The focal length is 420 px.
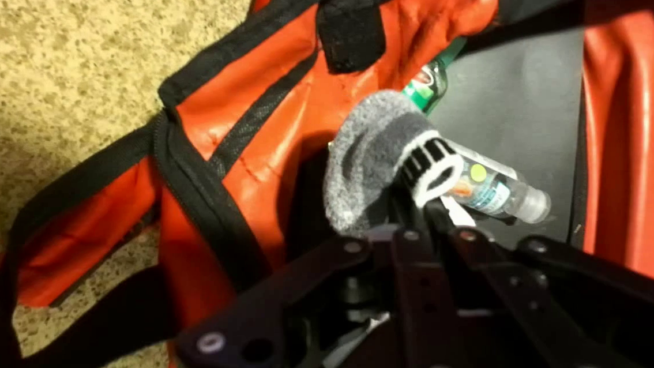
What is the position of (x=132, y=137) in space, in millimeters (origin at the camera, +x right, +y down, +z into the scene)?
(-105, -25, 232)

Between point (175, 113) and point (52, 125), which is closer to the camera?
point (175, 113)

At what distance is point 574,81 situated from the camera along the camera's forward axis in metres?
0.30

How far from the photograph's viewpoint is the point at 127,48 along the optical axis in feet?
0.83

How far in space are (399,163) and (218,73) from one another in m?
0.10

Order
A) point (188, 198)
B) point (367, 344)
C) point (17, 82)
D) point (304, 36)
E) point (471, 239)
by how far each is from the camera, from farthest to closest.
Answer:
point (17, 82)
point (304, 36)
point (188, 198)
point (471, 239)
point (367, 344)

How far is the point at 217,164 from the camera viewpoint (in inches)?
8.54

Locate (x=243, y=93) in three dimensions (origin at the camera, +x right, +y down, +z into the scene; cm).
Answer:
(-4.2, -4.6, 21.3)

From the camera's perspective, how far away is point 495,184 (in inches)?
10.33

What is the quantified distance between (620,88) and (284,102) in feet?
0.84

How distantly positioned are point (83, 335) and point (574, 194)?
319mm

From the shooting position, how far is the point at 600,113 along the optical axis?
31.7cm

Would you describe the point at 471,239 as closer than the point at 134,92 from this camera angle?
Yes

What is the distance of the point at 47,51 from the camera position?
0.800 feet

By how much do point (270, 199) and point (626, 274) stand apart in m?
0.16

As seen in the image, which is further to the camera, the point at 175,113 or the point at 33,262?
the point at 33,262

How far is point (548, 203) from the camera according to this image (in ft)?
0.92

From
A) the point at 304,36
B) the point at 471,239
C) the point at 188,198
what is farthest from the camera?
the point at 304,36

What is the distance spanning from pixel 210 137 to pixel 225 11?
0.10 metres

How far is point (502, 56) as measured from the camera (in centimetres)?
29.4

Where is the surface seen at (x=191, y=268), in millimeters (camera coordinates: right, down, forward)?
(-57, 35, 180)

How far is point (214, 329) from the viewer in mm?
89

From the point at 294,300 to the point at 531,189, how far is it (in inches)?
9.05
